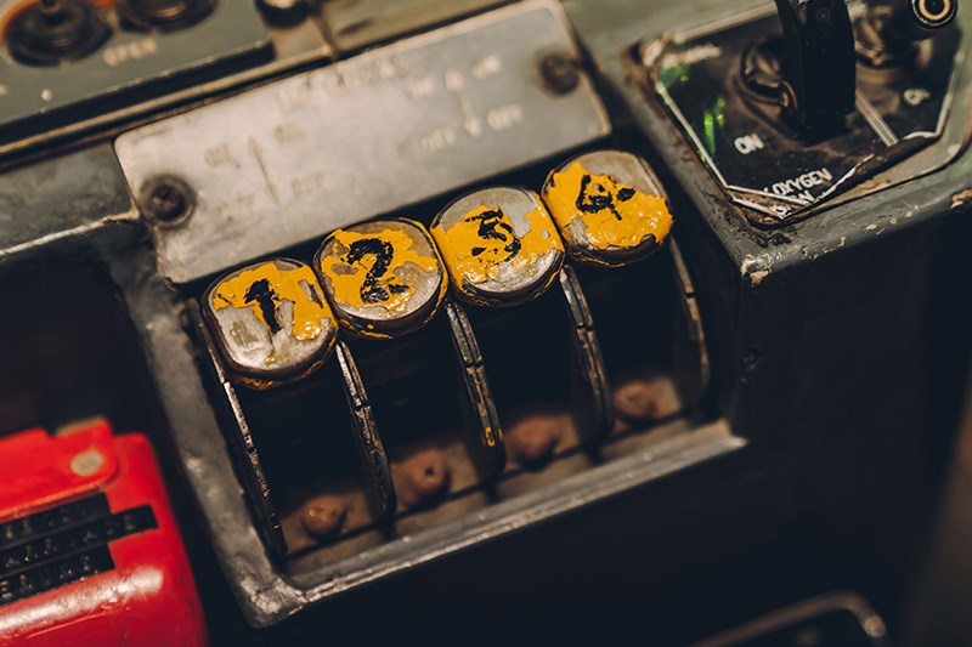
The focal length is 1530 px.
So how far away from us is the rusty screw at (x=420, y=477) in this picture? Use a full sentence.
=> The rusty screw at (x=420, y=477) has a depth from the camera of 25.8 cm.
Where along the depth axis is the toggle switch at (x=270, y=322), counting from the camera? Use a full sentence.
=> The z-distance from the camera to the toggle switch at (x=270, y=322) is 23.6 cm.
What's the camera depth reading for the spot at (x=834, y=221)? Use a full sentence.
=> The spot at (x=834, y=221) is at a depth of 24.1 cm.
